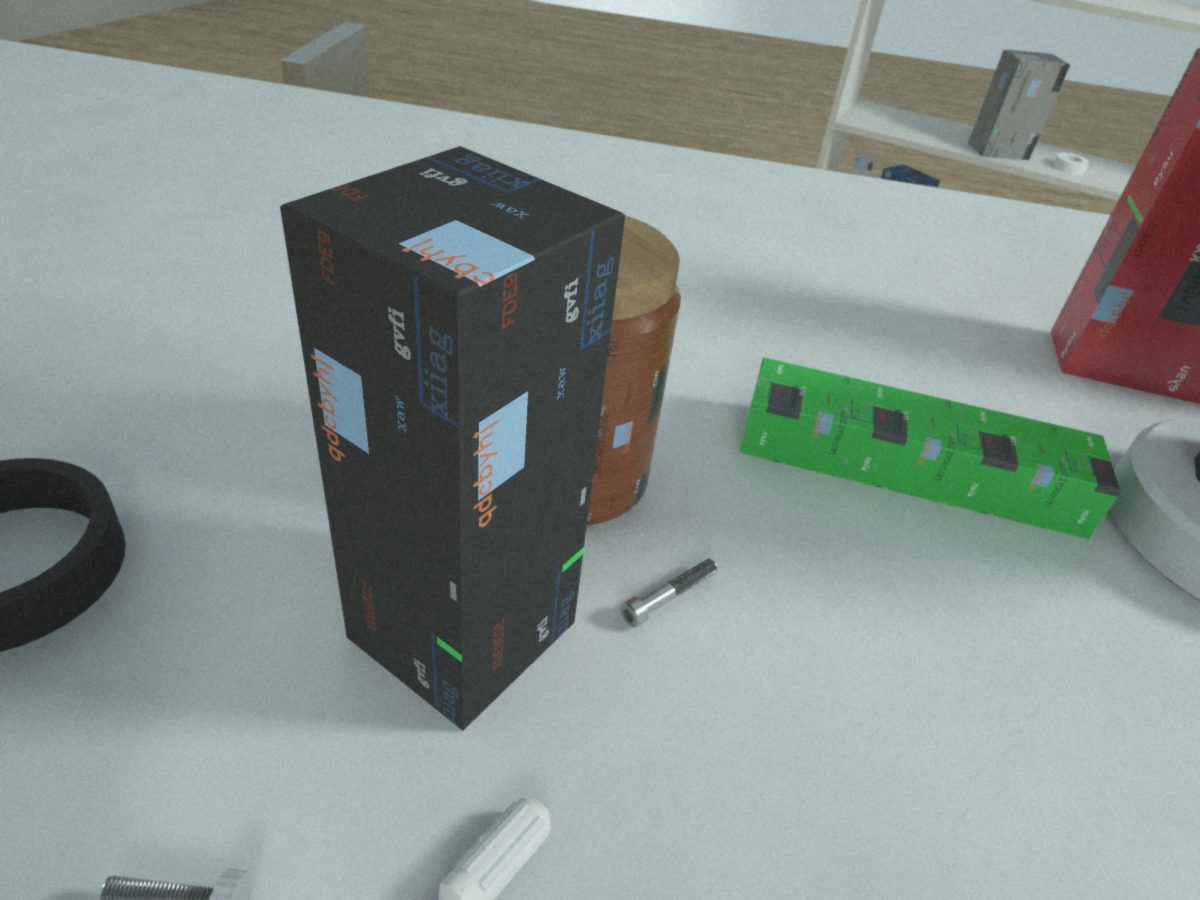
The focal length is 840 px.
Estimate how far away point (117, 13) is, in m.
3.35
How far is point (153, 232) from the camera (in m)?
0.60
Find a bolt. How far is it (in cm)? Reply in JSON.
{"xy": [665, 593], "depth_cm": 37.3}
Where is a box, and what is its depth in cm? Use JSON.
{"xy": [455, 409], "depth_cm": 22.3}
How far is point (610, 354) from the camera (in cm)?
34.3
